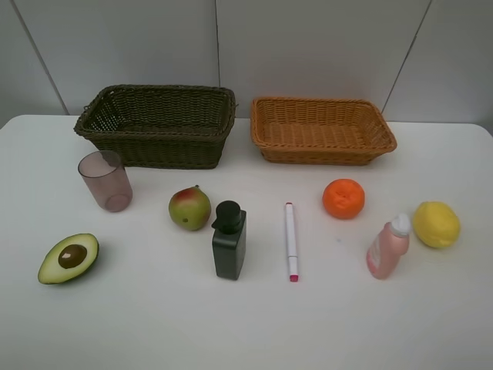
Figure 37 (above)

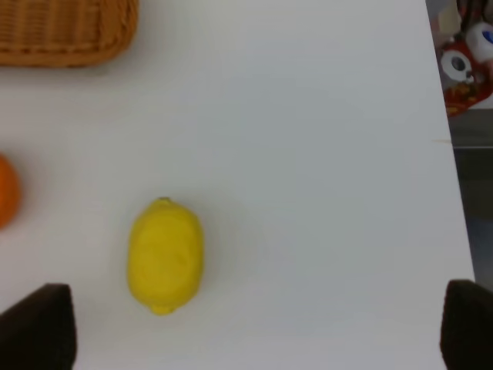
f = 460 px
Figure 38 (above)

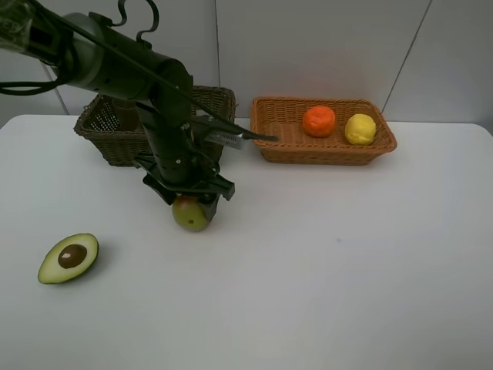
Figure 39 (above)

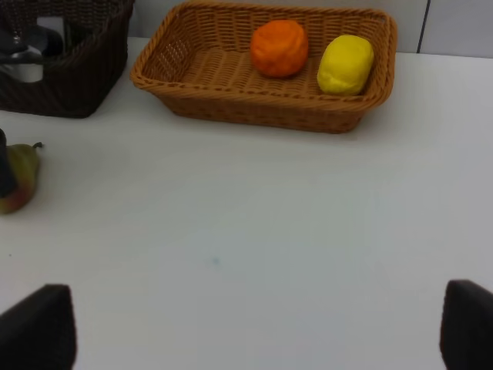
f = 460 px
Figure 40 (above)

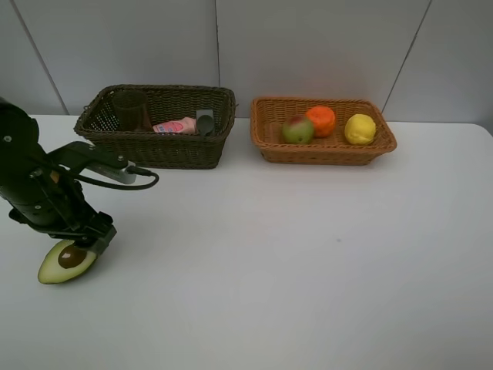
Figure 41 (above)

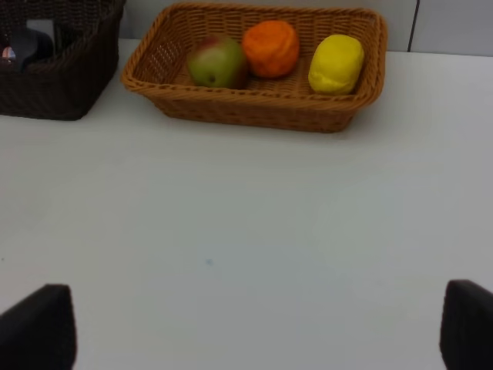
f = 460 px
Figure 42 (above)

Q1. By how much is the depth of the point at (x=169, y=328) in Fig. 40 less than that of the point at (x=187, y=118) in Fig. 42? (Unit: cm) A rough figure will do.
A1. 18

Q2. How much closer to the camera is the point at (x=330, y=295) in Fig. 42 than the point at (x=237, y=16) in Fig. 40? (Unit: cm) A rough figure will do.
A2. 22

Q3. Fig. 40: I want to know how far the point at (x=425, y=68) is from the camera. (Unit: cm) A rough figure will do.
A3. 62

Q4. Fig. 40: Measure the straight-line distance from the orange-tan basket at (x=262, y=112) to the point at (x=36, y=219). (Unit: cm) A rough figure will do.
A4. 27

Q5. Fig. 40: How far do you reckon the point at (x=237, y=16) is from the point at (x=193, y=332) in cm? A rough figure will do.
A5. 43

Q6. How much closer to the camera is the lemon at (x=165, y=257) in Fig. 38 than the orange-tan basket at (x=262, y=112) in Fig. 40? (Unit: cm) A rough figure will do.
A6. 20

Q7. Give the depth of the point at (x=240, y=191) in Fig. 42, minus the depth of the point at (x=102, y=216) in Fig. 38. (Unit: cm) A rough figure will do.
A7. 11

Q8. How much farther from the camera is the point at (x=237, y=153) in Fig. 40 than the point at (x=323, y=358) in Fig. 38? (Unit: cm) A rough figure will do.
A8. 15

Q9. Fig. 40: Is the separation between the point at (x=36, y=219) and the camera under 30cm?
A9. no

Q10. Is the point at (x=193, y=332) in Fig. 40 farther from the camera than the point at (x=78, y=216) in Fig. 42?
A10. no

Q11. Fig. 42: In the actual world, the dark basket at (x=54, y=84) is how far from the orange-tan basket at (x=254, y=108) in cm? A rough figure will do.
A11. 23

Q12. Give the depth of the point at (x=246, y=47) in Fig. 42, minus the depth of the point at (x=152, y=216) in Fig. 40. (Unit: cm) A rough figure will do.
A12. 9

